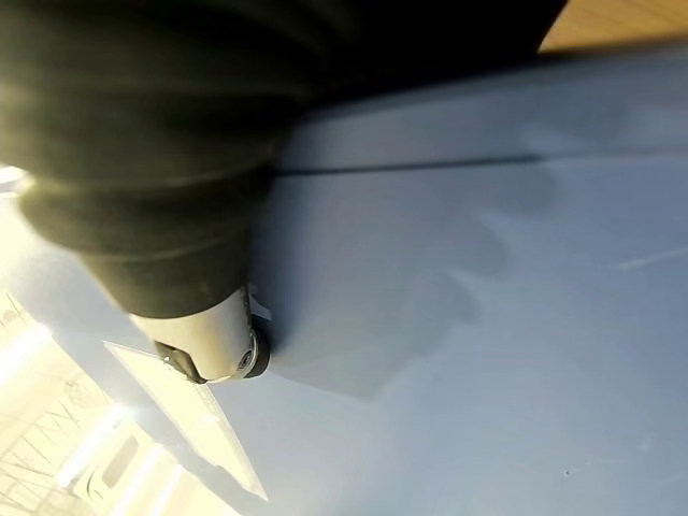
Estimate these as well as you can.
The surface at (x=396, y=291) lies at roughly 7.2 cm from the camera.
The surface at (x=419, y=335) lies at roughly 7.7 cm from the camera.
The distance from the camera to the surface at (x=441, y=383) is 8.3 cm.
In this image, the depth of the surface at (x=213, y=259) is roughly 7.3 cm.
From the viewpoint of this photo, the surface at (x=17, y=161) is 5.2 cm away.
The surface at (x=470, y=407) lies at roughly 8.4 cm from the camera.
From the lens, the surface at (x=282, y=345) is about 10.5 cm away.
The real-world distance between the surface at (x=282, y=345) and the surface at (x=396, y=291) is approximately 4.8 cm.
